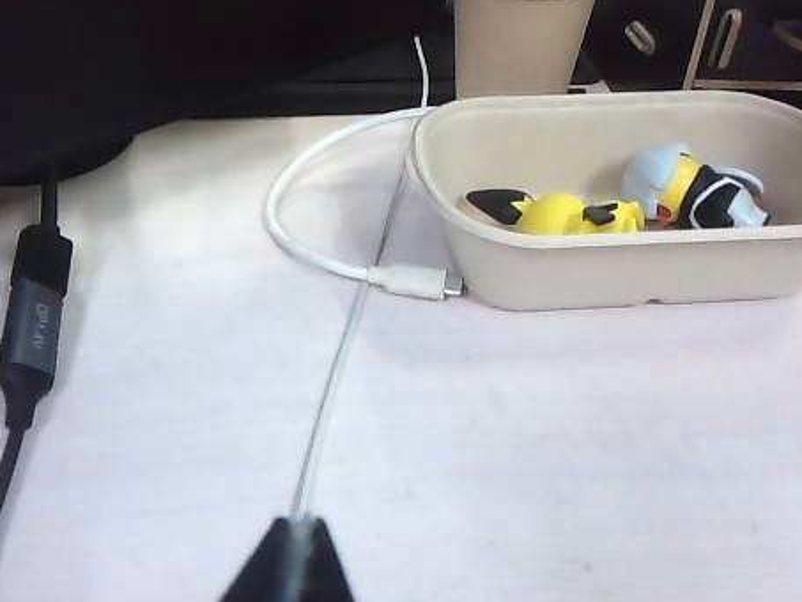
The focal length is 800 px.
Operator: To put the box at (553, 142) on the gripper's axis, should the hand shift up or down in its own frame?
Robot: down
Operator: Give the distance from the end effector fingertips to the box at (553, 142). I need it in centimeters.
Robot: 31.3 cm
